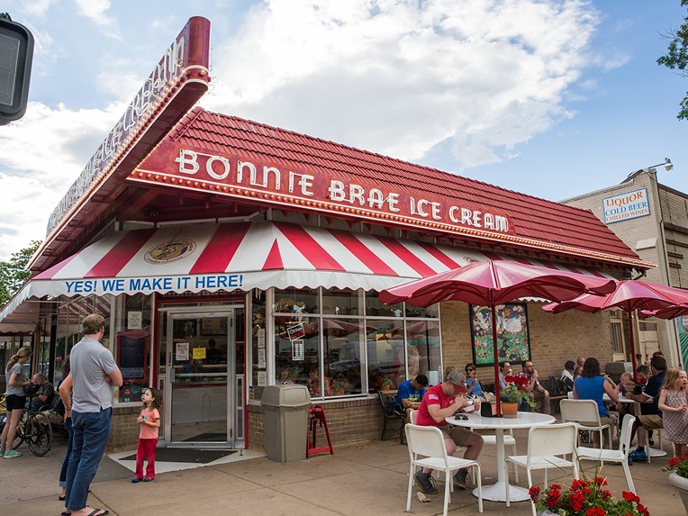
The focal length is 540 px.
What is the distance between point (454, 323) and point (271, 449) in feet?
18.1

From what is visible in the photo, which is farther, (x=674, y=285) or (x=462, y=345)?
(x=674, y=285)

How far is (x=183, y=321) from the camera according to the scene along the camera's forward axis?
978 centimetres

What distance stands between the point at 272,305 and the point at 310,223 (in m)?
1.87

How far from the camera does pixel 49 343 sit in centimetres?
1893

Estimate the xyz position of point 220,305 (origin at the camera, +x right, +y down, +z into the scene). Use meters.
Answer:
(-2.21, 0.85, 9.66)

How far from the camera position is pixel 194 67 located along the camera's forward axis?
515cm

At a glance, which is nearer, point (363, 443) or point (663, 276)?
point (363, 443)

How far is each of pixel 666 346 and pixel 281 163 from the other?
51.1ft

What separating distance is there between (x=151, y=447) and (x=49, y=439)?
3.51 m

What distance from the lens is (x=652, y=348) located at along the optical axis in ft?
59.8

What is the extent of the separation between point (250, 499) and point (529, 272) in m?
4.27

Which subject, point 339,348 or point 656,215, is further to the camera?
point 656,215

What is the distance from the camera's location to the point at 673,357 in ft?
59.9

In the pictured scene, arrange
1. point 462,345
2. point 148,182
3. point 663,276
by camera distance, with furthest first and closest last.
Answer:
point 663,276 → point 462,345 → point 148,182

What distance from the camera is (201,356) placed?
9659 mm

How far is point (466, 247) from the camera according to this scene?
1282 cm

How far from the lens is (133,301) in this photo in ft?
32.2

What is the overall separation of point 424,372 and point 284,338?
3.56m

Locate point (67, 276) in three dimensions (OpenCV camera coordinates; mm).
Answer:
(-4268, 277, 8371)

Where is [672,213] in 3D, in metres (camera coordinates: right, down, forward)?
(11.96, -1.61, 19.57)

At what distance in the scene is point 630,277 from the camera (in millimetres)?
17423

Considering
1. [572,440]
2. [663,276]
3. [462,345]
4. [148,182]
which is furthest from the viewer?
[663,276]
